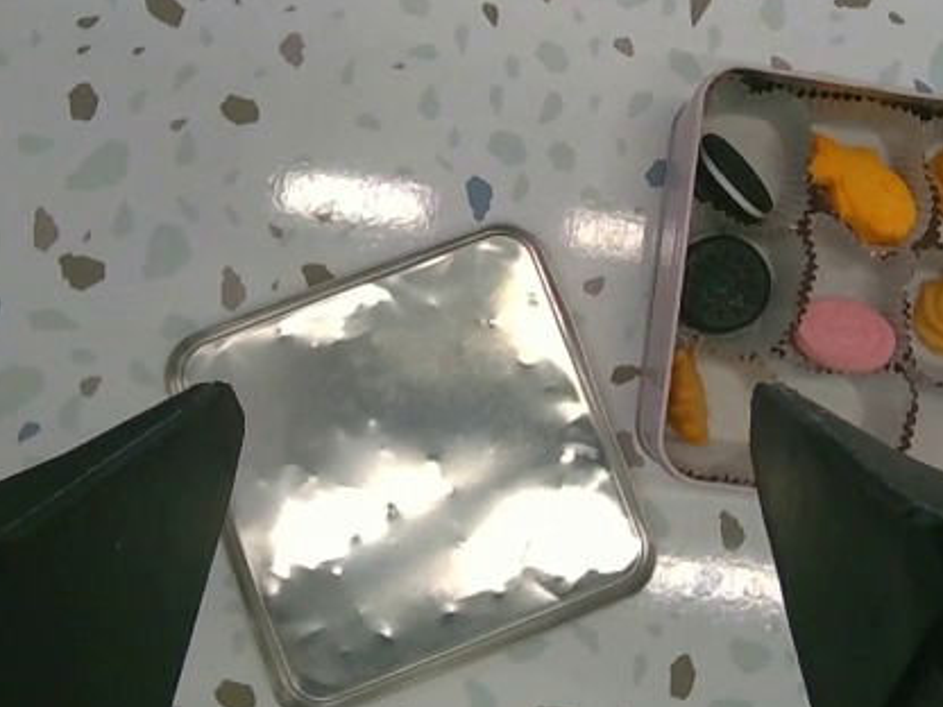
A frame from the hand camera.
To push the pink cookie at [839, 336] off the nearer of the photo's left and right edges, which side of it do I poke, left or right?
Left.
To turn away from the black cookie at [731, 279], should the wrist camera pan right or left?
Left.
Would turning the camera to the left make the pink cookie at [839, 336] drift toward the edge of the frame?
Yes.
